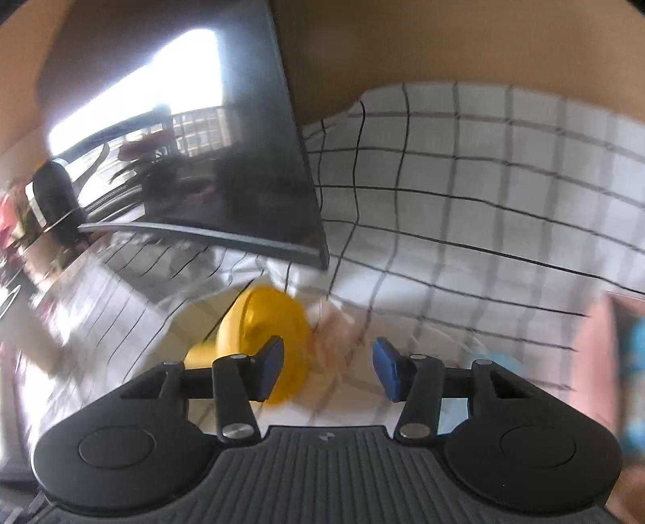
From where the picture was taken, pixel 419,184 is about 10 inches away.
In camera coordinates, pixel 401,377 has a depth of 4 inches.
The camera sees pixel 410,176 at a depth of 10 inches.
The distance from the camera to pixel 153,321 is 11 inches.
